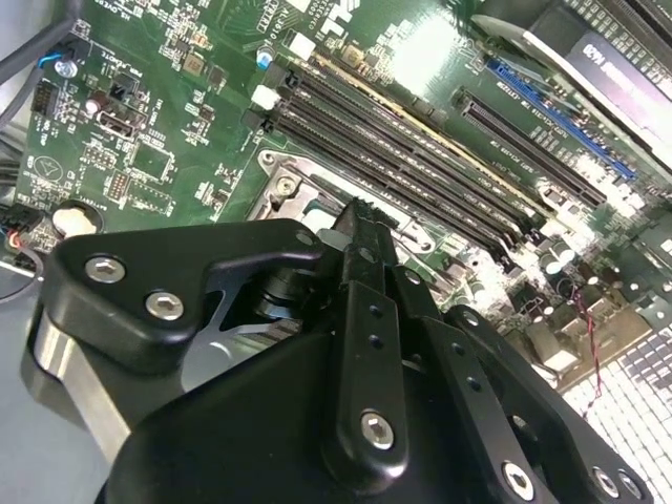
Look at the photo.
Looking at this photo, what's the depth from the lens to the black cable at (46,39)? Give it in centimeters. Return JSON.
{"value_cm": 13.9}
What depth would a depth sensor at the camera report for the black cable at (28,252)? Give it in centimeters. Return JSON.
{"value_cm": 20.1}
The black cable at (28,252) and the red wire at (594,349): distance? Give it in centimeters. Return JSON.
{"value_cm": 29.1}
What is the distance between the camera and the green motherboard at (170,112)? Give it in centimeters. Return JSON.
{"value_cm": 17.9}
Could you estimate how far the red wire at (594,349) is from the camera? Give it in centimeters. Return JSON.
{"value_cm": 21.7}
